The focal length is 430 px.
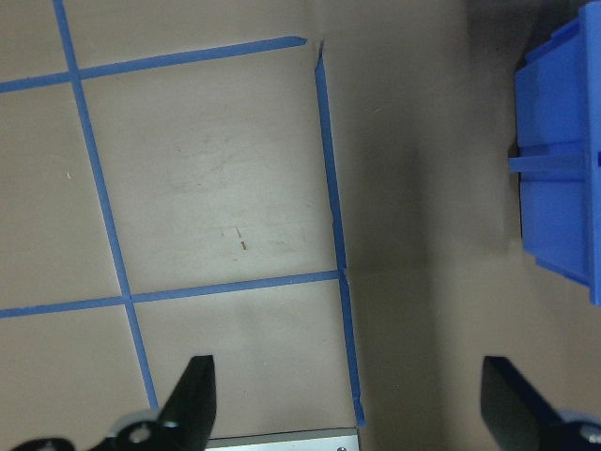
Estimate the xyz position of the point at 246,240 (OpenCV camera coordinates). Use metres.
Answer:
(-0.062, 0.015, 0.463)

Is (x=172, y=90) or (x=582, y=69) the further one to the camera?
(x=172, y=90)

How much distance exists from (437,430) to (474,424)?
4.4 cm

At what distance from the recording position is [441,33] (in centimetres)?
40.9

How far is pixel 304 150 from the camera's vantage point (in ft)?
1.440

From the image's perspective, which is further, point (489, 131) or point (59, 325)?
point (59, 325)

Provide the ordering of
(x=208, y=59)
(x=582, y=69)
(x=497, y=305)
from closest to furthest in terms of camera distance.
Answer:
(x=582, y=69), (x=208, y=59), (x=497, y=305)

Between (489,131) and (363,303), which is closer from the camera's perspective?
(489,131)

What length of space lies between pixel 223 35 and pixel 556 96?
0.297 m

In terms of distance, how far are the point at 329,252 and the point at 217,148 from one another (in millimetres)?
158

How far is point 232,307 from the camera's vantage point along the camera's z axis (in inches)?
18.97

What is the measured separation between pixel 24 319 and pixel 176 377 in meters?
0.183

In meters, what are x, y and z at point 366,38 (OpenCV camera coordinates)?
(0.059, -0.178, 0.413)

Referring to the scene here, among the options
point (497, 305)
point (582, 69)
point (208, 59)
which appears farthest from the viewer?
point (497, 305)

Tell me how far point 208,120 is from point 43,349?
33.0 centimetres

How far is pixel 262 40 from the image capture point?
41.6 centimetres

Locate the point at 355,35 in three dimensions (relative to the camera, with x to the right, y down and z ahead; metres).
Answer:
(0.048, -0.181, 0.412)

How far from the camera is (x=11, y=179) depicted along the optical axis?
45.7 centimetres

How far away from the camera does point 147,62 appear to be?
0.425m

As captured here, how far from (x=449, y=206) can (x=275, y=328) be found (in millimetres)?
229

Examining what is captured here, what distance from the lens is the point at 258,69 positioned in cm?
42.3

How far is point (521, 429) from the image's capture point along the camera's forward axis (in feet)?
0.370

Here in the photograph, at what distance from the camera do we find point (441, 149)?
434mm
